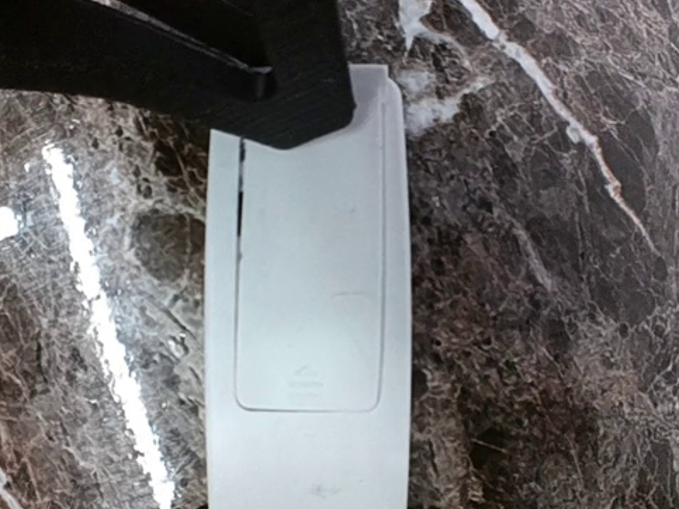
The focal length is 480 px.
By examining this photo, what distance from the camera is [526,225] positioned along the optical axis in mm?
107

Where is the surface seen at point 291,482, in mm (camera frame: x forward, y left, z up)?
(75, 8, -38)

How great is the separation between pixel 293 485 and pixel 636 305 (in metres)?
0.09

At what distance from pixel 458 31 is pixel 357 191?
2.44 inches

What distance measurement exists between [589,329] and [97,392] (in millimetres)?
115

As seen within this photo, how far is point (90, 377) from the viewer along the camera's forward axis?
93 millimetres

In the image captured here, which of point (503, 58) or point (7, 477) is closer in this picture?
point (7, 477)

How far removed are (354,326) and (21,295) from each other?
77 millimetres

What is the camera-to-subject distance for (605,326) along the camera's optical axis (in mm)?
105

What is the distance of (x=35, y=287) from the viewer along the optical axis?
0.10m

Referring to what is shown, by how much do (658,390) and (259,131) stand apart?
115 millimetres

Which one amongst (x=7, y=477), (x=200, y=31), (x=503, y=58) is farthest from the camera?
(x=503, y=58)

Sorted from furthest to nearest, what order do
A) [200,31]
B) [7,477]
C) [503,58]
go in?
[503,58] > [7,477] > [200,31]

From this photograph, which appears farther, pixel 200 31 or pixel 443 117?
pixel 443 117

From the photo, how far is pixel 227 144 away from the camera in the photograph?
0.08 m

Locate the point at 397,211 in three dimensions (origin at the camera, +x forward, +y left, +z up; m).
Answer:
(0.083, -0.010, 0.007)

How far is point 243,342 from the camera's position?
3.06 inches

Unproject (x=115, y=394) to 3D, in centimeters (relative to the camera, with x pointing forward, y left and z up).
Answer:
(9.3, 4.8, -3.0)

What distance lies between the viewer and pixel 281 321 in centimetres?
7.9

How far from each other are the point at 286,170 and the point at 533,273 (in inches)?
2.42

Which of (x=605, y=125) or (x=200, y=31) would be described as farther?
(x=605, y=125)

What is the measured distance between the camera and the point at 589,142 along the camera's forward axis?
0.367 ft

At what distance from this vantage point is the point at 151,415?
93 millimetres
